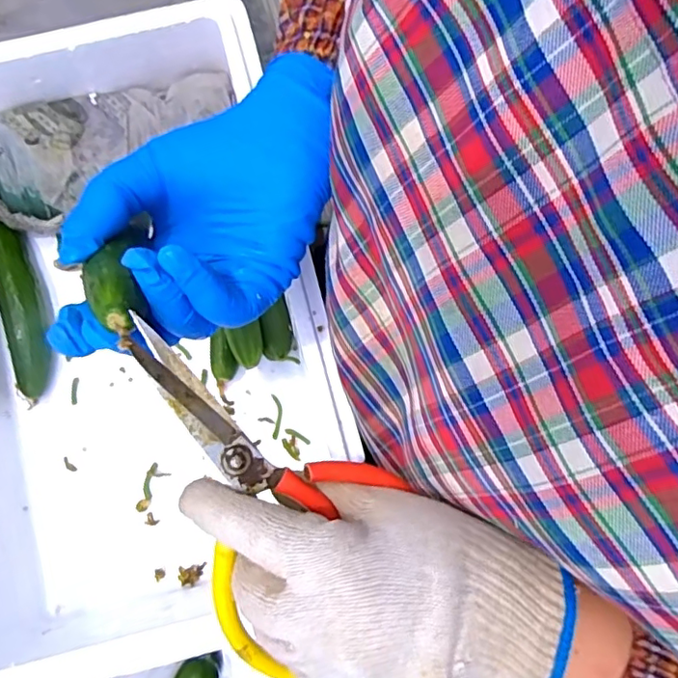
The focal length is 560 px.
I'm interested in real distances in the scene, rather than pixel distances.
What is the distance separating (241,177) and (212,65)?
0.742 feet

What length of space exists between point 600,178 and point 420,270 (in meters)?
0.068

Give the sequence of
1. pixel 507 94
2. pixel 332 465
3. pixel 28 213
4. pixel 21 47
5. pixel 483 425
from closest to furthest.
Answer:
pixel 507 94, pixel 483 425, pixel 332 465, pixel 21 47, pixel 28 213

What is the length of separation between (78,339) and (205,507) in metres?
0.093

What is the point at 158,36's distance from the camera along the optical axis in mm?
392

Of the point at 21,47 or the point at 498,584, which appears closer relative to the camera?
the point at 498,584

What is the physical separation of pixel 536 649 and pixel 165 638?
206 mm

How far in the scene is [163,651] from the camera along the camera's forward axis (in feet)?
1.037

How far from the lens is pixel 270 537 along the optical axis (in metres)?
0.223

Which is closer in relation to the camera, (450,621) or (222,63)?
(450,621)

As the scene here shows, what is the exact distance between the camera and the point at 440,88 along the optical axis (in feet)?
0.639

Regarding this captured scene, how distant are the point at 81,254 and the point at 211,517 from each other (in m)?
0.127

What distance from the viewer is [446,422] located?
0.752ft

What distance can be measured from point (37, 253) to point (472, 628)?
0.433 m

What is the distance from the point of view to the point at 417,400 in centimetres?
25.1

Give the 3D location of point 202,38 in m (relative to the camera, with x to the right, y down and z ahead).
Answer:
(-0.099, -0.216, 0.402)

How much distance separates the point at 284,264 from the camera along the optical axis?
0.273 metres

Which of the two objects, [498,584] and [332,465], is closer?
[498,584]

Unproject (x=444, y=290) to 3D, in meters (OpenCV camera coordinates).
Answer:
(0.038, -0.018, 0.209)

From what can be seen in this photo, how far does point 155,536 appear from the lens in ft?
1.396

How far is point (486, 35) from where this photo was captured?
180 mm

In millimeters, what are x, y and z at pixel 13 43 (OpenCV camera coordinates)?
(-225, -203, 379)

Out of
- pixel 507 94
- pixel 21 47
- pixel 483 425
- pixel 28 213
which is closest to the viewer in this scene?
pixel 507 94
